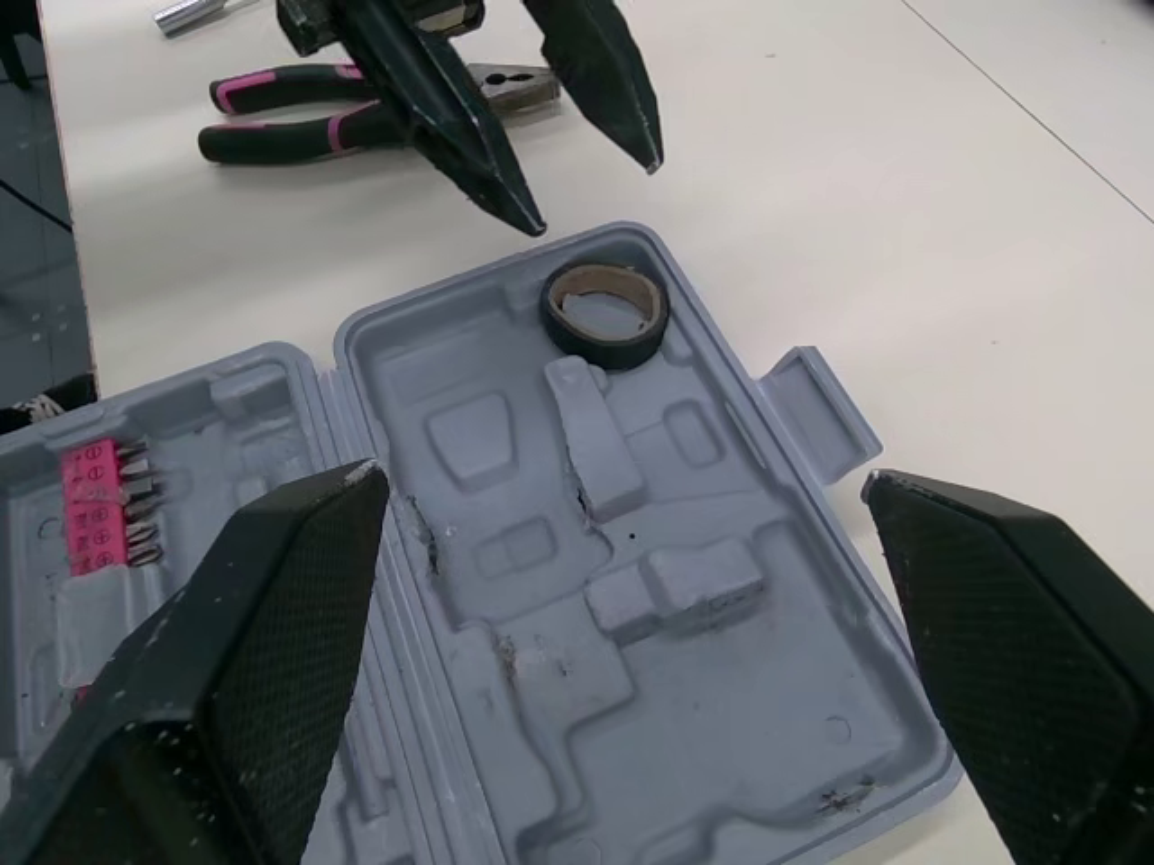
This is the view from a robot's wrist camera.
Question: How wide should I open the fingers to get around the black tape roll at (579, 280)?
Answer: 0.044 meters

